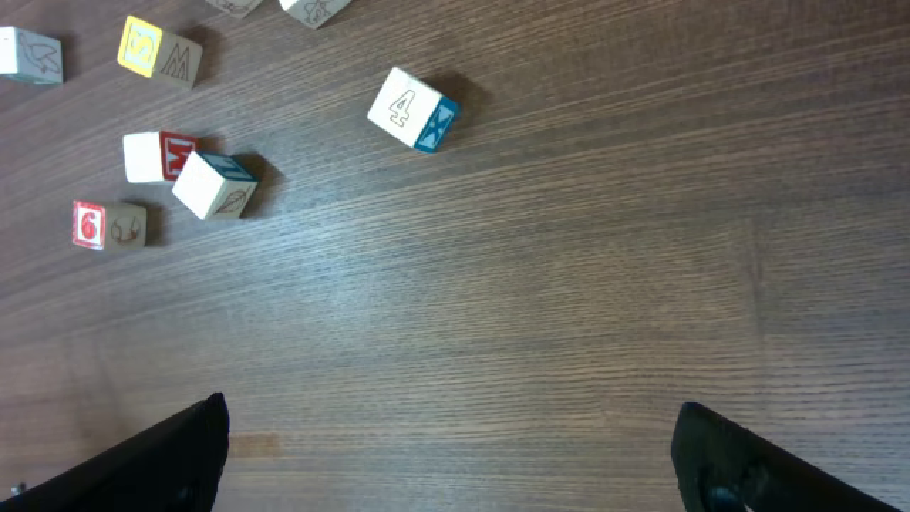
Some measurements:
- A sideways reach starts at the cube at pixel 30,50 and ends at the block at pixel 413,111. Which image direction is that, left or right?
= right
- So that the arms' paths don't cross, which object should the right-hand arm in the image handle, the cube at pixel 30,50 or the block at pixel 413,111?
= the block
